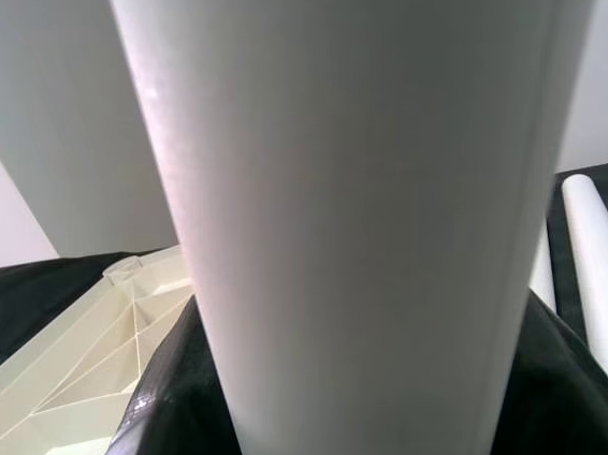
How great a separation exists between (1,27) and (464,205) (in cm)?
99.0

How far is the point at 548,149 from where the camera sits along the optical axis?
0.050 m

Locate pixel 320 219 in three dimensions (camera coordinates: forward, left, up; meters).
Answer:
(0.046, -0.002, 0.001)

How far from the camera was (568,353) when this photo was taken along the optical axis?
0.065 metres

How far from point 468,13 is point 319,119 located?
0.017 meters

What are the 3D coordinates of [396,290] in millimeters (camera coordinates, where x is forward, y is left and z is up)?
(52, -11, -7)

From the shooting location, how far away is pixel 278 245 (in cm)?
4.9

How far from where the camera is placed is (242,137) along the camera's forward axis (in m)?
0.044

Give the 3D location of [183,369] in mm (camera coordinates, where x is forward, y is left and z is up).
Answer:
(61, 17, -20)

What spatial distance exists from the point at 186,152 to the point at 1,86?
0.964 meters

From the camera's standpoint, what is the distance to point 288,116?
0.137ft

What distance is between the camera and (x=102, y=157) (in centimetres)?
82.9

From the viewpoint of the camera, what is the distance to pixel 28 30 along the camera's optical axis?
30.65 inches

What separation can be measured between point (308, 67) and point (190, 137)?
0.016 metres

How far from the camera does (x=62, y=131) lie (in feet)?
2.668

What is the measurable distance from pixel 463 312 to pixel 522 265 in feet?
0.036

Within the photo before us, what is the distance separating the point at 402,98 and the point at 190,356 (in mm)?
46

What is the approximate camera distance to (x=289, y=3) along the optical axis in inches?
1.49
